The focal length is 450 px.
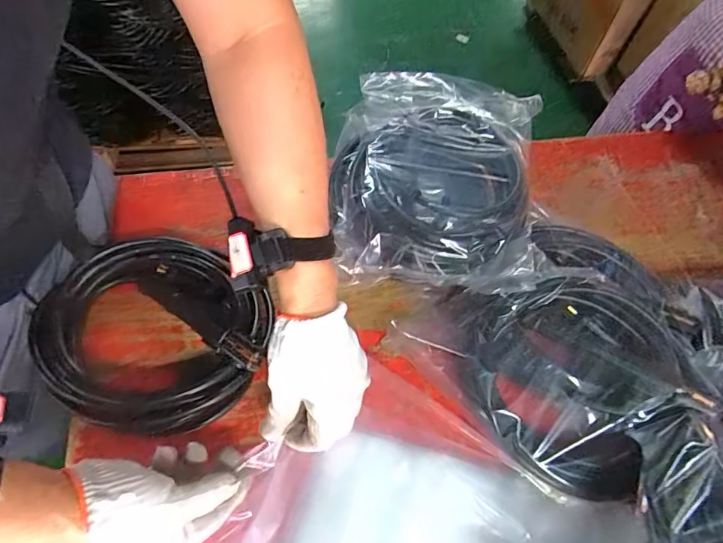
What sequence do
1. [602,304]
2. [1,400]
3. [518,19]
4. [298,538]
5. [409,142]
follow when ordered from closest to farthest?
[1,400] → [298,538] → [602,304] → [409,142] → [518,19]

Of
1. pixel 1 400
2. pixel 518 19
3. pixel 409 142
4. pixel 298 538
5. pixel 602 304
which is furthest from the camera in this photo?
pixel 518 19

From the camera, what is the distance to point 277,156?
0.386 meters

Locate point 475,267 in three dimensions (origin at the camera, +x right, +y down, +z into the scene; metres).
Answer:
(0.131, -0.005, 0.521)

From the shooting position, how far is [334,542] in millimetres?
454

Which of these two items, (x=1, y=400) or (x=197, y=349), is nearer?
(x=1, y=400)

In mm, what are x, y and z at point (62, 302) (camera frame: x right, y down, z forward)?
(-329, 34, 497)

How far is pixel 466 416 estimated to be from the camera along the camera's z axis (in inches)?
19.65

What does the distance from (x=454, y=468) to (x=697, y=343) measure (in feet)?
1.039

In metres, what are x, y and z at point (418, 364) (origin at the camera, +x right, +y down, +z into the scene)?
(0.067, 0.110, 0.538)

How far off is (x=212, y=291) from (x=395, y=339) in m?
0.229

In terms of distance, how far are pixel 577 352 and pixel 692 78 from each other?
53.1 centimetres

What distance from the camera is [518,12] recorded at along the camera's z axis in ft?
7.047

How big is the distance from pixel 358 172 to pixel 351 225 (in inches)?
2.68

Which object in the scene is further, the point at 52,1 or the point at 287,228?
the point at 287,228

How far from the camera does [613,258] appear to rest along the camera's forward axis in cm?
58.3

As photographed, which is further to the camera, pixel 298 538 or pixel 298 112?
pixel 298 538

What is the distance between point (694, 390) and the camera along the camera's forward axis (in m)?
0.468

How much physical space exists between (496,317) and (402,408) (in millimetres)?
151

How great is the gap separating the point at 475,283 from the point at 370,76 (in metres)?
0.300

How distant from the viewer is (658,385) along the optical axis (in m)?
0.471

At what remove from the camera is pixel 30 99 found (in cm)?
31.7

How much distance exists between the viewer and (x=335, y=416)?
1.364 feet
